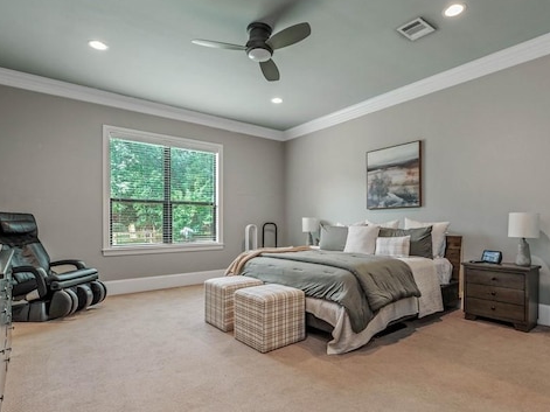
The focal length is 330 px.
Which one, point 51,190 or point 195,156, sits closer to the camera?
point 51,190

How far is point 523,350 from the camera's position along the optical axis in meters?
2.60

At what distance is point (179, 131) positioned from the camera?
574cm

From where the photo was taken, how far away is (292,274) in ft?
10.6

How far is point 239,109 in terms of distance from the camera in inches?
221

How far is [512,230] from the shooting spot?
3.21 meters

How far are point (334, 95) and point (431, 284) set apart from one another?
299 centimetres

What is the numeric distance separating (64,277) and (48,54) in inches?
97.7

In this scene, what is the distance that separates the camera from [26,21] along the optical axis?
330cm

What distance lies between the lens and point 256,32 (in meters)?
3.20

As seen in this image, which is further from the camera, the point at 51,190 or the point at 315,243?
the point at 315,243

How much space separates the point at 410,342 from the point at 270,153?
189 inches

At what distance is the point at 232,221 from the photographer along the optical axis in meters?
6.31

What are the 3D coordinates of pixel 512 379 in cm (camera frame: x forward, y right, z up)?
(211, 161, -118)

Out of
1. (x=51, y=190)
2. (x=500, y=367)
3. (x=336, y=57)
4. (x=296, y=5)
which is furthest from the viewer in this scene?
(x=51, y=190)

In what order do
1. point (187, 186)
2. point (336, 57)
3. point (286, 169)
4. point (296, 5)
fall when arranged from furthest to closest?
point (286, 169) > point (187, 186) > point (336, 57) > point (296, 5)

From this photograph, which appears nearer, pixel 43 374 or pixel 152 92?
pixel 43 374

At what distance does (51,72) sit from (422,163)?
4923 mm

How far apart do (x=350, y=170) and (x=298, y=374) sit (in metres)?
3.87

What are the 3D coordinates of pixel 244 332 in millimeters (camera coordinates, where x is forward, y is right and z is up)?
(2892, -262, -1117)

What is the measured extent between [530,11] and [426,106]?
1.62m

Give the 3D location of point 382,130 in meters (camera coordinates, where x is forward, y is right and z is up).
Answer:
(5.05, 1.65, 1.15)

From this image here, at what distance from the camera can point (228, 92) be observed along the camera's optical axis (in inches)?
192
